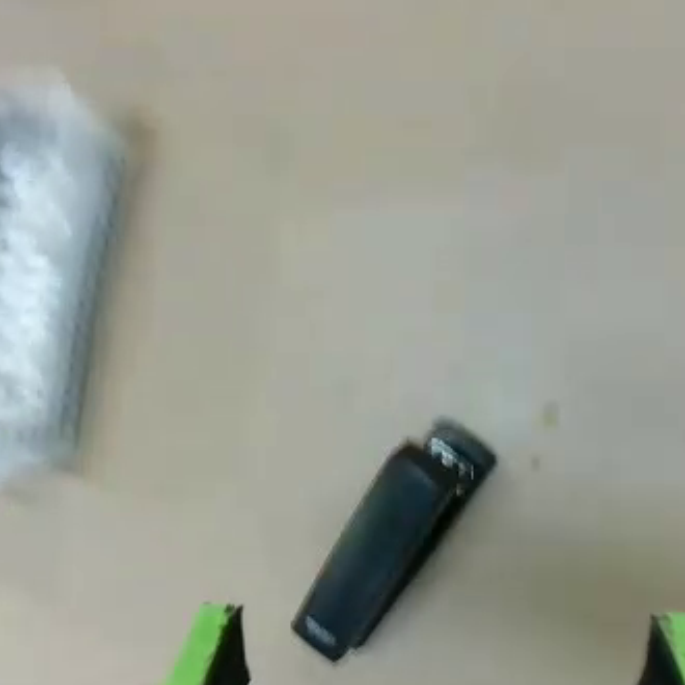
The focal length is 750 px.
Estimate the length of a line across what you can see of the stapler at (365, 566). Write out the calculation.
Real size ≈ 12.0 cm
Edges: (309, 644), (465, 429)
Size in the image = √((465 - 309)² + (644 - 429)²) = 266 px
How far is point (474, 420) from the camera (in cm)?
33.8
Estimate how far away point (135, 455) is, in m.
0.393
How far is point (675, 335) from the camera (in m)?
0.312
